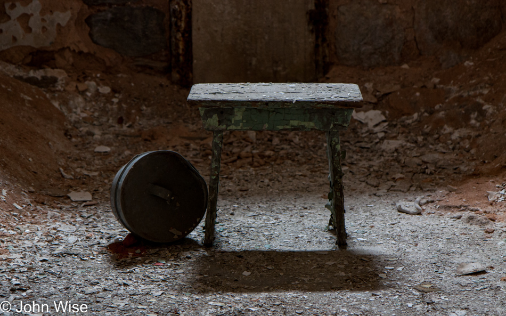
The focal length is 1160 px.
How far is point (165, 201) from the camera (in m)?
3.12
